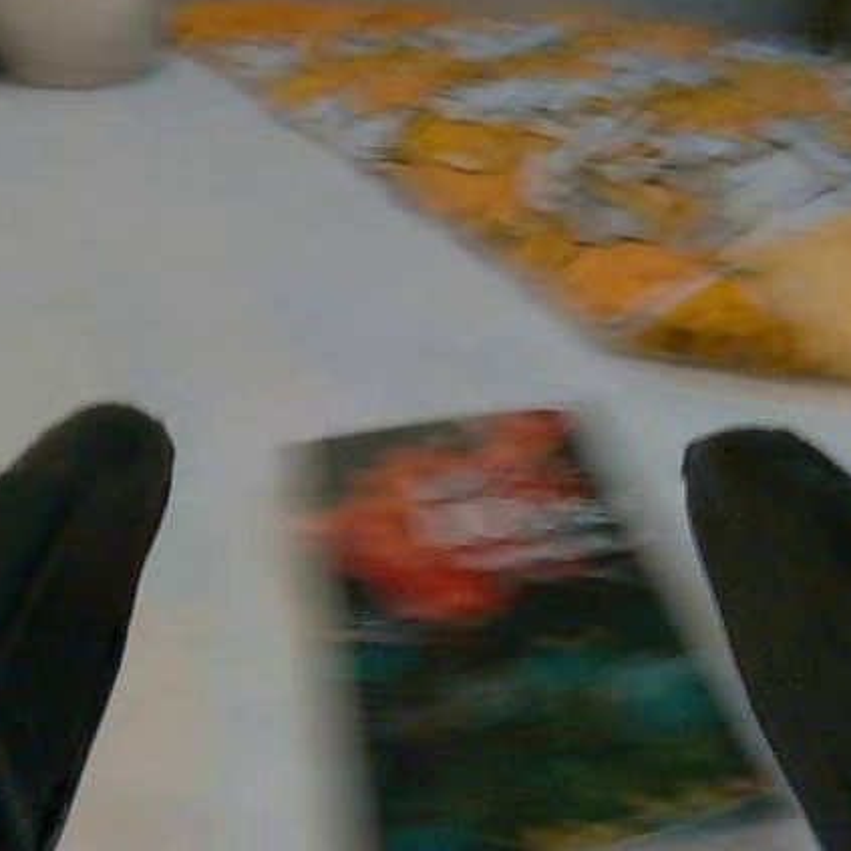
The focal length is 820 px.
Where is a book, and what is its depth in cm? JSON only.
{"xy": [540, 715], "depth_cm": 26.3}
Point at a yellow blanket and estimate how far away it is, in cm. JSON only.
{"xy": [727, 202], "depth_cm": 61.4}
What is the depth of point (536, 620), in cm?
29.1
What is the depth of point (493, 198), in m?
0.62
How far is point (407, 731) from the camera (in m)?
0.26
